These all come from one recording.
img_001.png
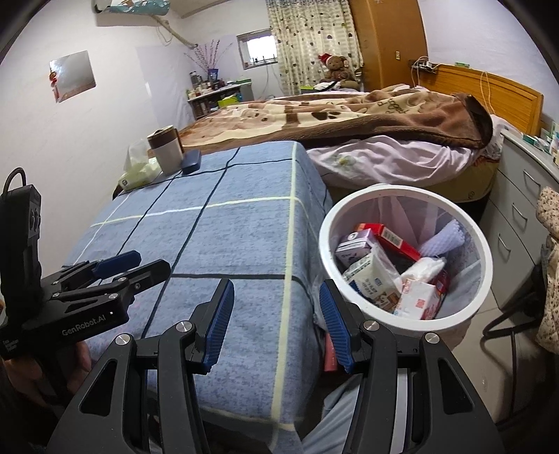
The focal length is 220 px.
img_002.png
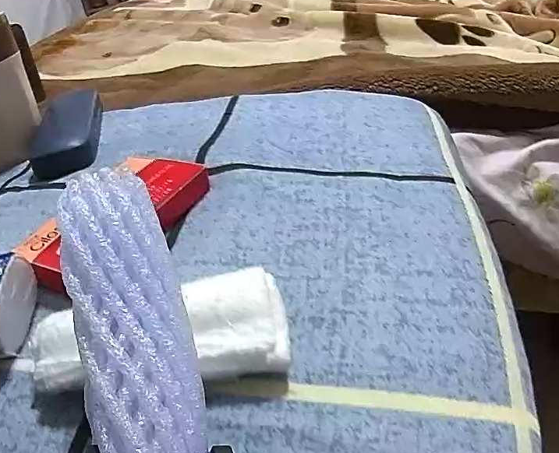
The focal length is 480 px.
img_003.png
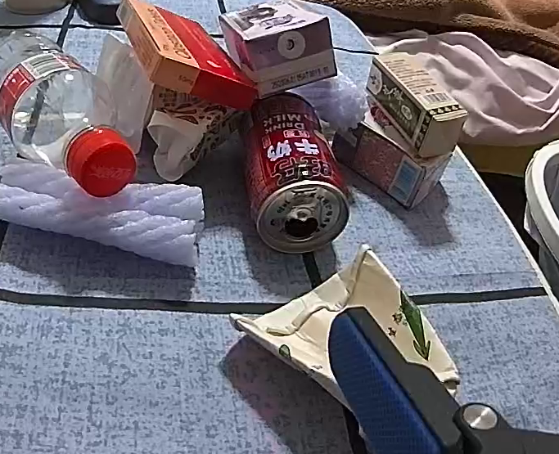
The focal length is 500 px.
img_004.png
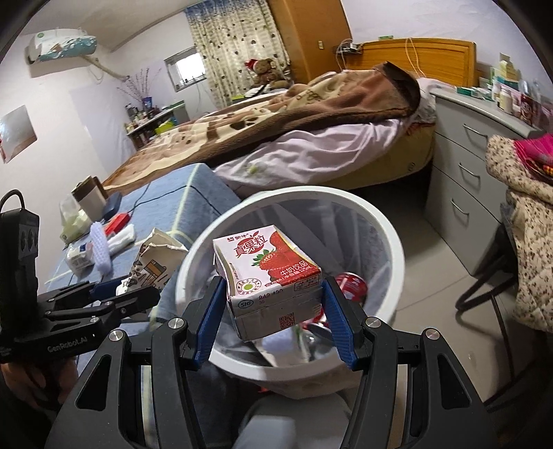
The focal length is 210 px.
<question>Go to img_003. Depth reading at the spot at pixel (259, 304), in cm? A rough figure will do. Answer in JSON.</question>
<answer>{"estimate_cm": 24}</answer>
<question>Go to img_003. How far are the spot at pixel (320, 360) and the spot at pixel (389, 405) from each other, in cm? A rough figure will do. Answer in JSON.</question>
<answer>{"estimate_cm": 11}</answer>
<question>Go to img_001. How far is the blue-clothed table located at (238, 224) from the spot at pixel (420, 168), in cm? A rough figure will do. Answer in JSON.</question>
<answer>{"estimate_cm": 59}</answer>
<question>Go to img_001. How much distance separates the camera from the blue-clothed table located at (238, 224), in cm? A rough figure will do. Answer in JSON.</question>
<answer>{"estimate_cm": 32}</answer>
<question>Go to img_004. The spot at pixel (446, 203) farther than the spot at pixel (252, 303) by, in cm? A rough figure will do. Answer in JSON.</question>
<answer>{"estimate_cm": 51}</answer>
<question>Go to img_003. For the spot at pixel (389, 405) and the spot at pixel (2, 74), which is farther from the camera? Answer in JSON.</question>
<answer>{"estimate": "spot at pixel (2, 74)"}</answer>
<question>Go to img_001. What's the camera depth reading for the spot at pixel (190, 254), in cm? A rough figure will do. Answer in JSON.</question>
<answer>{"estimate_cm": 29}</answer>
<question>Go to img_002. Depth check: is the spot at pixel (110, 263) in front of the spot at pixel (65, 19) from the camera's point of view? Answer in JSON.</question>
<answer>{"estimate": true}</answer>
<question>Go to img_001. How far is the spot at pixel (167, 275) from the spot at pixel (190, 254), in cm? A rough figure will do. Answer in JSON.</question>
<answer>{"estimate_cm": 13}</answer>
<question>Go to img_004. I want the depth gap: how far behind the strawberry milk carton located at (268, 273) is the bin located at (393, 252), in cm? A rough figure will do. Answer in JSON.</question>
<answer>{"estimate_cm": 6}</answer>
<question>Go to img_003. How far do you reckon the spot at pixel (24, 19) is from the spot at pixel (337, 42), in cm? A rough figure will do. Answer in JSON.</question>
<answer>{"estimate_cm": 32}</answer>
